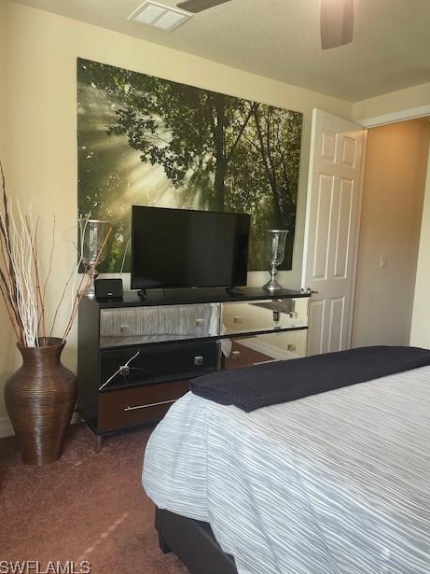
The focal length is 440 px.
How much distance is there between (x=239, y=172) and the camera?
343cm

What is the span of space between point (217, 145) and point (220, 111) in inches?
9.7

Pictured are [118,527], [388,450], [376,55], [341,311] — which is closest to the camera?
[388,450]

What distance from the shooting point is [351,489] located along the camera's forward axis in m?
1.00

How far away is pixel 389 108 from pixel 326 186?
869mm

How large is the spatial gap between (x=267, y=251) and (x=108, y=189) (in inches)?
54.7

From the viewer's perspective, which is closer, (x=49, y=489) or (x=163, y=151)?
(x=49, y=489)

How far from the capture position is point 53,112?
2.68 meters

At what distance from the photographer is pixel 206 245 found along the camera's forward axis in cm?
306

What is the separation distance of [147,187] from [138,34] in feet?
3.11

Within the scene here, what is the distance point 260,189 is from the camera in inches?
140

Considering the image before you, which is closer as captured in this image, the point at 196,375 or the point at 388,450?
the point at 388,450

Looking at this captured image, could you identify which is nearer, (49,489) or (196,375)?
(49,489)

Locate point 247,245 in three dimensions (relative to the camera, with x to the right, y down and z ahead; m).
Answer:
(0.24, -0.31, 3.28)

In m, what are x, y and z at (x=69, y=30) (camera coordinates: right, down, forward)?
(-0.87, -1.54, 2.66)

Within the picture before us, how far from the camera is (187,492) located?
1442mm

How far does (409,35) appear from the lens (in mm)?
2661

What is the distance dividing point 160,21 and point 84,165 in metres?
0.95

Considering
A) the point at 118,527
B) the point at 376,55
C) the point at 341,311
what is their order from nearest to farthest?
the point at 118,527 → the point at 376,55 → the point at 341,311

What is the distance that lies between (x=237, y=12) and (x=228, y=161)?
42.0 inches

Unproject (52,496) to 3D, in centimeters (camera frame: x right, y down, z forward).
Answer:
(-77, 100, 213)

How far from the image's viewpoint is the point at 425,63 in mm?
3080

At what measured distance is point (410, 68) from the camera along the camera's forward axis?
317cm
